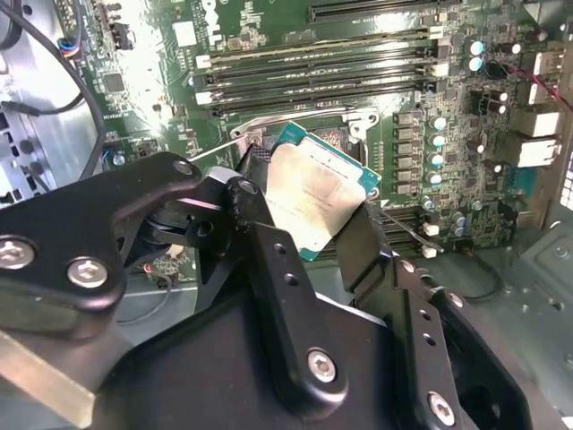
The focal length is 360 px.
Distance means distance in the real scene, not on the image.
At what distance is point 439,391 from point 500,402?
0.029m

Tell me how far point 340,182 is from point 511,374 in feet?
0.282

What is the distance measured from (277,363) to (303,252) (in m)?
0.102

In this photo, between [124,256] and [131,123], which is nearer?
[124,256]

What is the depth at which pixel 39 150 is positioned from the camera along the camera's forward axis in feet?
0.870

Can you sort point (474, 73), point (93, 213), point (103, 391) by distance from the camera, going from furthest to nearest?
point (474, 73) → point (93, 213) → point (103, 391)

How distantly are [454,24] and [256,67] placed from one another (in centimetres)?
12.9

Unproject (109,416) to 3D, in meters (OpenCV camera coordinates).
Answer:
(-0.026, 0.030, 0.052)

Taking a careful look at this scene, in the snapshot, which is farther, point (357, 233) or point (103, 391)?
point (357, 233)

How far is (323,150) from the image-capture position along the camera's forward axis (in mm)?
142

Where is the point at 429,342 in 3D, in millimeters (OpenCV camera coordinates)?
(36, 33, 89)

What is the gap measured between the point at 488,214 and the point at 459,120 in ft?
0.279

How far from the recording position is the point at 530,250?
0.239m

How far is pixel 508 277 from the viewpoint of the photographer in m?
0.255

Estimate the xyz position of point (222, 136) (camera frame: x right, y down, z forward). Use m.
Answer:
(-0.044, -0.053, 0.251)

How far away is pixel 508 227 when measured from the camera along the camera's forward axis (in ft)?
0.929

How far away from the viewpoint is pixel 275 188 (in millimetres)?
148

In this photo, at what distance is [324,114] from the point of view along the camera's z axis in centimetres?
24.4

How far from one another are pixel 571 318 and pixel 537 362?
3.2 centimetres

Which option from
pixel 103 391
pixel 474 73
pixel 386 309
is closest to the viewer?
pixel 103 391

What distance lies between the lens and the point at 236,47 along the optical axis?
0.737ft

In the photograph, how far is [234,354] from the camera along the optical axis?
6.7 cm

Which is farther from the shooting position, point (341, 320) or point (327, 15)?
point (327, 15)
